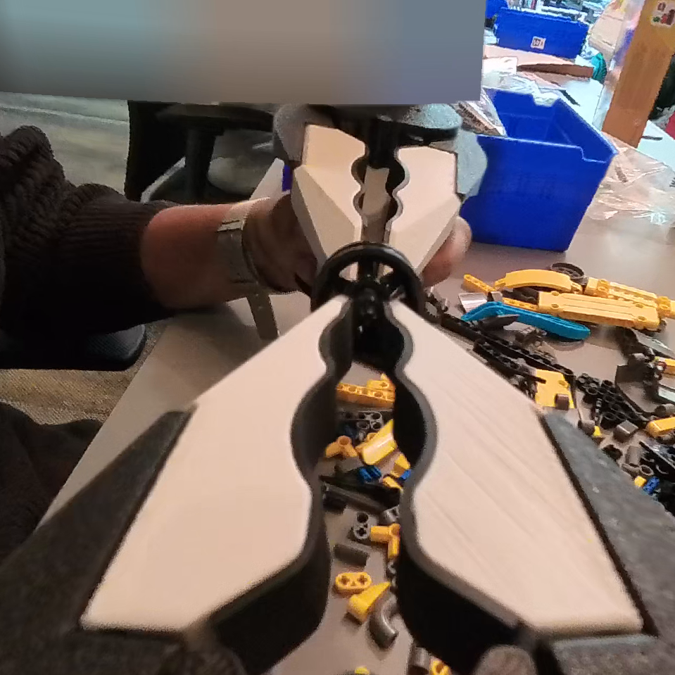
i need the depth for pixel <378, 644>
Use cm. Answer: 22.3 cm from the camera.
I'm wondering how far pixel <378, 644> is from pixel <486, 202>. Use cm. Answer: Just about 41.1 cm.
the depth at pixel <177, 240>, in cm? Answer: 38.7 cm, roughly.
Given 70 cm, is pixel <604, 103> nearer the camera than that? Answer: No
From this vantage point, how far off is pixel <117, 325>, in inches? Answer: Roughly 17.0 in from the viewpoint.
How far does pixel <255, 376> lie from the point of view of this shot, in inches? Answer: It's roughly 4.1 in from the lens.
